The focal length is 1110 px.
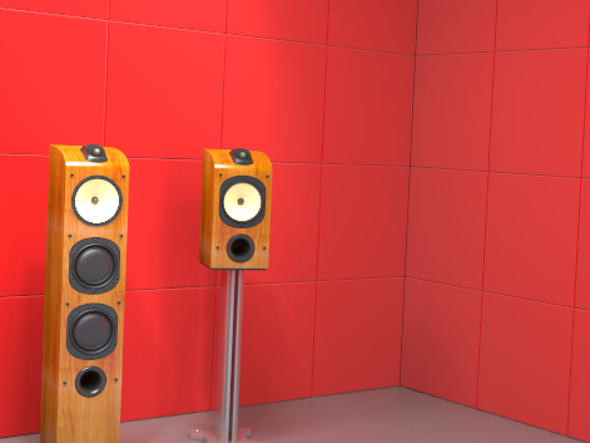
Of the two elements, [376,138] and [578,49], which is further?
[376,138]

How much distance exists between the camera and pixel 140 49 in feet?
13.7

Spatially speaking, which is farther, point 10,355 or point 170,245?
point 170,245

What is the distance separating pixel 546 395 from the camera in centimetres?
435

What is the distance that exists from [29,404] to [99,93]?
115 centimetres

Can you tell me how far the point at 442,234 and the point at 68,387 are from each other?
1.91m

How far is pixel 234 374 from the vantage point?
12.9ft

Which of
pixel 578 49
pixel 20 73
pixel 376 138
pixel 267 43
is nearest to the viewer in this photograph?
pixel 20 73

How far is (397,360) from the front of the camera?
16.6ft

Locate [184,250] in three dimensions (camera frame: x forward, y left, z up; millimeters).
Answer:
(4369, 427, -111)

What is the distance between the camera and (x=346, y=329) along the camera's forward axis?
4867mm

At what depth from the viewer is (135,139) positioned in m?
4.21

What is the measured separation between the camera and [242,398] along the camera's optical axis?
4584 millimetres

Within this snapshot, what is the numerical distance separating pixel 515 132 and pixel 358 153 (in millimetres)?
717

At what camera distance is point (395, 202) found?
4.97 metres

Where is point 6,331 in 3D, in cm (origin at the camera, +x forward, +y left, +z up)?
(399, 101, -39)

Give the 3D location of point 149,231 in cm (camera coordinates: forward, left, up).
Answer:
(427, 55, -4)

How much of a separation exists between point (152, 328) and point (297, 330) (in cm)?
69

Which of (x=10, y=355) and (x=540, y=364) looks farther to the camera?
(x=540, y=364)

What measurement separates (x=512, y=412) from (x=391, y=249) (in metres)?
0.93

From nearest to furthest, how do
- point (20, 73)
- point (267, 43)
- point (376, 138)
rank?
1. point (20, 73)
2. point (267, 43)
3. point (376, 138)

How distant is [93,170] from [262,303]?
1264 millimetres

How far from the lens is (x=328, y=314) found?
481cm
